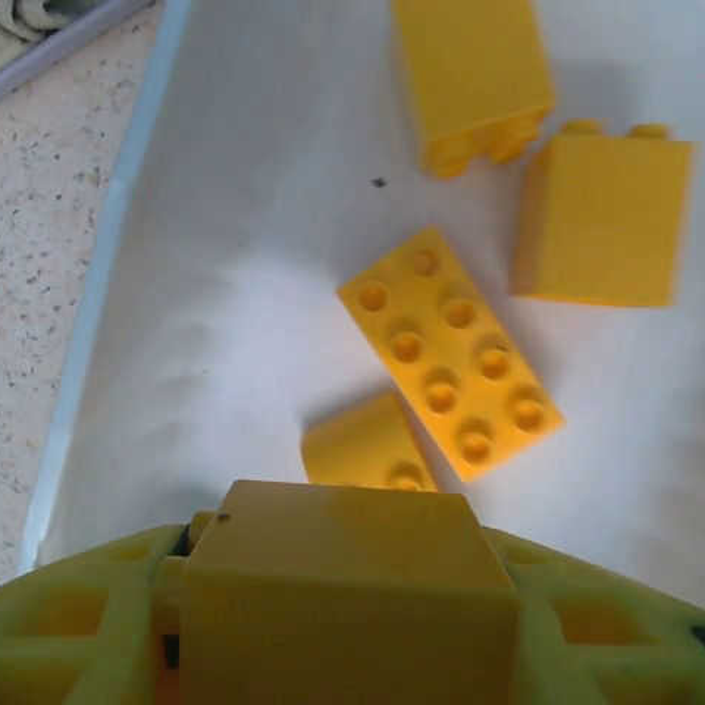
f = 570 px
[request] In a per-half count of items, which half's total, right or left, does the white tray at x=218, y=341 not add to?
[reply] right
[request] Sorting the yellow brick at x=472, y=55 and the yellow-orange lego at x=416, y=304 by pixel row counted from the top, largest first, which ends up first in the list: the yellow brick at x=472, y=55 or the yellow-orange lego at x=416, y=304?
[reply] the yellow-orange lego
